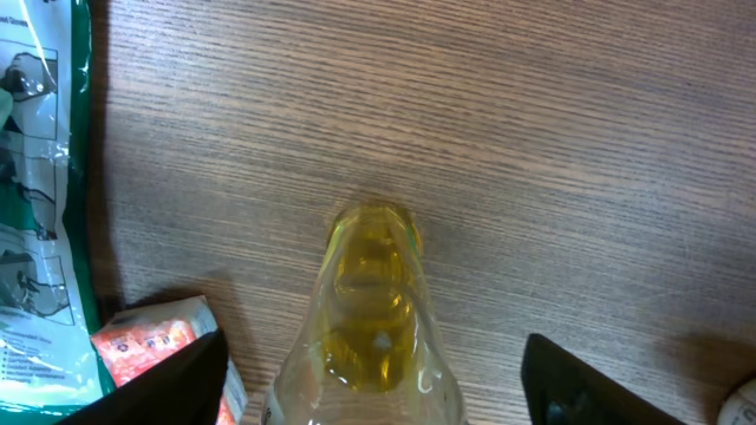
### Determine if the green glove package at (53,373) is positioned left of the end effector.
Yes

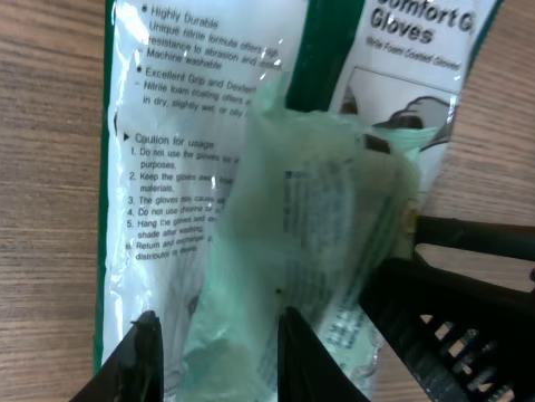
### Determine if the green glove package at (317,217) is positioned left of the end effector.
No

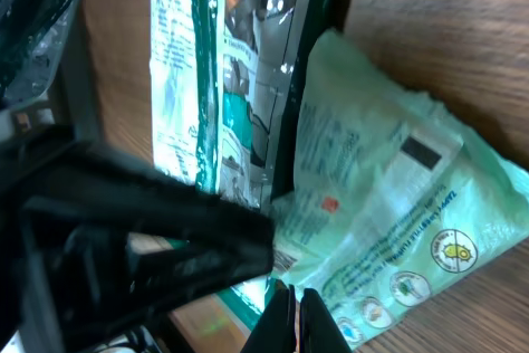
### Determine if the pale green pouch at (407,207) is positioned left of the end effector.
No

